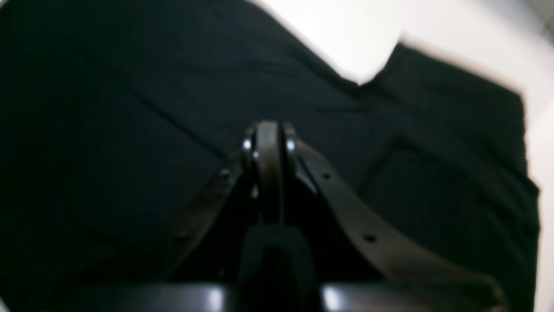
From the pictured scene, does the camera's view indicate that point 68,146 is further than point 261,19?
No

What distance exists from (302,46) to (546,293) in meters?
0.367

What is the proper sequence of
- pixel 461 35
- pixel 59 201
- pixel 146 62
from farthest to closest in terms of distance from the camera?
pixel 461 35 > pixel 146 62 > pixel 59 201

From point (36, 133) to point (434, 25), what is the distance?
483 millimetres

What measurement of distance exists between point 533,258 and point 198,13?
0.453 metres

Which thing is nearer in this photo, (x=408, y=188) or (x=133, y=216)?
(x=133, y=216)

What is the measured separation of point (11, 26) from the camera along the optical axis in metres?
0.231

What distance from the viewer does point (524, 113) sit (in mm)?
308

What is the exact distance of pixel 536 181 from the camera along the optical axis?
0.899 ft

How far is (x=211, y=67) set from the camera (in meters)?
0.253

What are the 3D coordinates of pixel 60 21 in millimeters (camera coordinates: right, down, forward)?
(-226, -141, 242)

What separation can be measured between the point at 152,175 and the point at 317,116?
0.170 m

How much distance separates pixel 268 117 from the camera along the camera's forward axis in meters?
0.245

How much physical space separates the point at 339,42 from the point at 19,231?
1.175 feet

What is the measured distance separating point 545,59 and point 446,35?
0.580 feet

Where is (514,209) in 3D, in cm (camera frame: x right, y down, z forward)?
(26.1, 5.9, 25.7)

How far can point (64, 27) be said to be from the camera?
0.789 ft

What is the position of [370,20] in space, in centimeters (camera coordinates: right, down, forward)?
(12.5, -18.3, 31.7)

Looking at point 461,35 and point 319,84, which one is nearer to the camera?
point 319,84

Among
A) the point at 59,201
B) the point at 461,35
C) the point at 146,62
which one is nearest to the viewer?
the point at 59,201

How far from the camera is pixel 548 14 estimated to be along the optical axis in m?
0.405

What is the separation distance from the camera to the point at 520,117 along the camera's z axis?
30.4 centimetres

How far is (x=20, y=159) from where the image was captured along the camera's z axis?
0.192 meters
